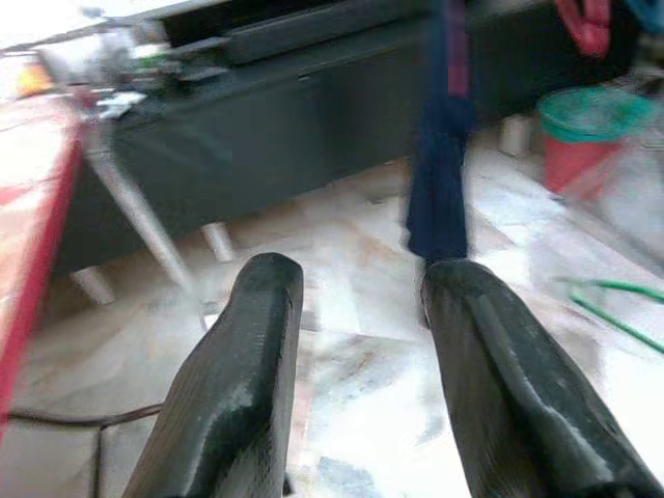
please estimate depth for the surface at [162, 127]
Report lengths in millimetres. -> 904 millimetres
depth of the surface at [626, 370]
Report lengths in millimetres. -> 870 millimetres
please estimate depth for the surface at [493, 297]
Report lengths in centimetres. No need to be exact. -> 7 centimetres
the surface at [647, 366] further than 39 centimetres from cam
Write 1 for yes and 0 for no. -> 1
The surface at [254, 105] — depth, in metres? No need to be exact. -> 0.94 metres
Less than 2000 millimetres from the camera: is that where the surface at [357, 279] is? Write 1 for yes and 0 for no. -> 1
